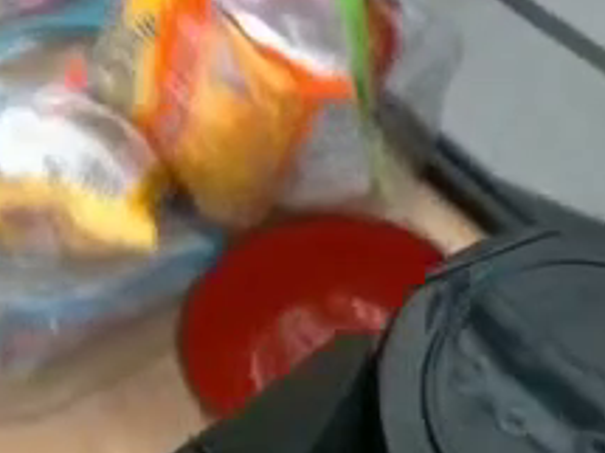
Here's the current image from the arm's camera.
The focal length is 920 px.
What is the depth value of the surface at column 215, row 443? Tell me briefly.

Roughly 7.7 cm from the viewpoint.

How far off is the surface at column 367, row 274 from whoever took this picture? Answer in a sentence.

That's 38.1 cm.

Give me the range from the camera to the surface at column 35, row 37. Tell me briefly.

Close to 55.7 cm.

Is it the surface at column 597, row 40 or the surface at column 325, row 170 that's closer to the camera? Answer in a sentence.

The surface at column 325, row 170 is nearer.

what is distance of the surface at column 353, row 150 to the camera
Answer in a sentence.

I'd say 41.9 cm.

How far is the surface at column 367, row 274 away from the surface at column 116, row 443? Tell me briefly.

~12.2 cm

